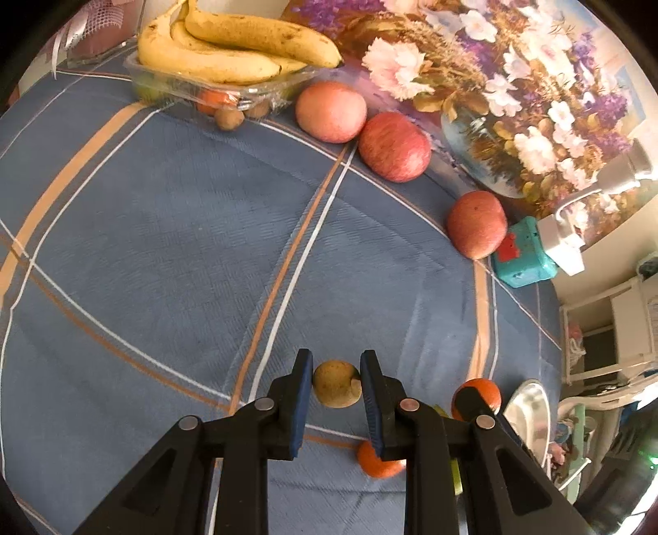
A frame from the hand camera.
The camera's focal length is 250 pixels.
Verify: pixel (x=197, y=364) has smaller depth from the camera than pixel (x=480, y=155). Yes or no?
Answer:
Yes.
Is pixel (x=321, y=426) more in the foreground than pixel (x=370, y=134)? Yes or no?
Answer:
Yes.
please estimate depth for pixel (x=268, y=234)
Measure in centimetres.
Answer:
That's 17.6 cm.
